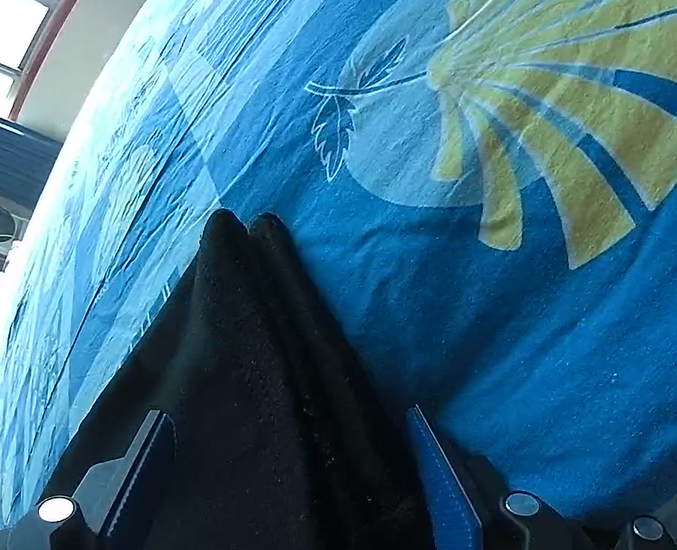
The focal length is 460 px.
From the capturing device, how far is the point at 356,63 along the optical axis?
174 millimetres

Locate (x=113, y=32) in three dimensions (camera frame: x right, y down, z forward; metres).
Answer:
(-1.443, -1.652, 2.463)

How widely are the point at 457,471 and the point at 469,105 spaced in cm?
9.9

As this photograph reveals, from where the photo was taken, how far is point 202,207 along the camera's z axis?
9.07 inches

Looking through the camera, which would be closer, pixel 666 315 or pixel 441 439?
pixel 666 315

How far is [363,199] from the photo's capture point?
0.146 metres

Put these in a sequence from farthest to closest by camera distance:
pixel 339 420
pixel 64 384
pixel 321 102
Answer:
pixel 64 384
pixel 321 102
pixel 339 420

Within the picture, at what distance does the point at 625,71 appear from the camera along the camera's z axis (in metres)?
0.089

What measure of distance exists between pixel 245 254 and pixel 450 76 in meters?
0.093

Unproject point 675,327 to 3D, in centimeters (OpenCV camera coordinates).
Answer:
(6.5, 0.9, 7.0)

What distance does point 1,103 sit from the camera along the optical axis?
2.420m

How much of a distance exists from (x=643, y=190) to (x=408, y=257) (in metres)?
0.065

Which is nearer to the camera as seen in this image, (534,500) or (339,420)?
(534,500)

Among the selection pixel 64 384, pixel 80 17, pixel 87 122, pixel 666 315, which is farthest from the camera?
pixel 80 17

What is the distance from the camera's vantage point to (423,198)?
127mm

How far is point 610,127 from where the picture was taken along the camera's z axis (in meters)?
0.090

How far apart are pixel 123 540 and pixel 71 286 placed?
0.450 metres

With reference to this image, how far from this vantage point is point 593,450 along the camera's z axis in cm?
7.5

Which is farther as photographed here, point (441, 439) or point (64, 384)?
point (64, 384)

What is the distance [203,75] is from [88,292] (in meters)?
0.215

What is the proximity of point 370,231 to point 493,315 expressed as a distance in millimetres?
50

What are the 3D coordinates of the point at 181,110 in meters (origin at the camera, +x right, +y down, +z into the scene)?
(-0.124, -0.135, 0.337)

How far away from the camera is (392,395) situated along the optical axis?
0.115 meters
